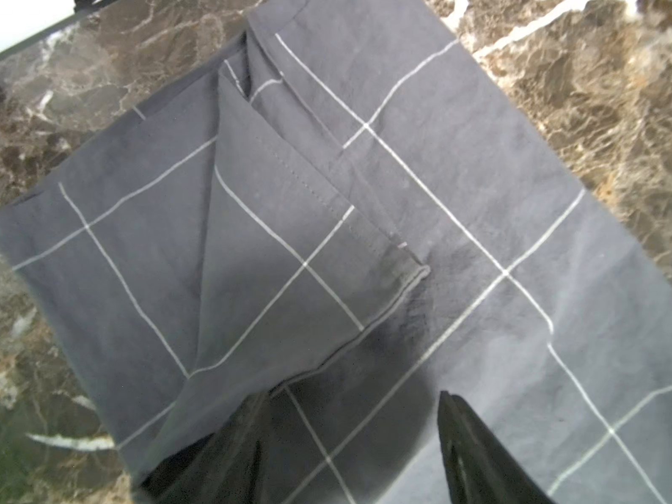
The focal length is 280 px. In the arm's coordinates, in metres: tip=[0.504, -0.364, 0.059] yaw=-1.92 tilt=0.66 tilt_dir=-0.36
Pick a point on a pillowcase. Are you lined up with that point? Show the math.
Pillowcase: at (292, 246)
Going straight down, the gripper lands at: (359, 395)
Offset right in the picture: about -0.029 m
Offset up in the picture: about 0.056 m
Picture right, in the arm's axes = (cos(yaw), sin(yaw)) = (cos(-1.92), sin(-1.92)) = (-0.342, -0.940)
Picture up, in the arm's axes = (-sin(yaw), cos(yaw)) = (0.940, -0.342)
Move = offset right * picture right + offset up * picture up = -0.029 * (-0.342, -0.940) + 0.056 * (0.940, -0.342) = (0.063, 0.008) m
New position = tip + move = (0.504, -0.364) + (0.063, 0.008) = (0.567, -0.356) m
Length of the move = sqrt(0.063^2 + 0.008^2) = 0.064 m
Lined up (within 0.02 m)? 0.064 >= 0.02, so no
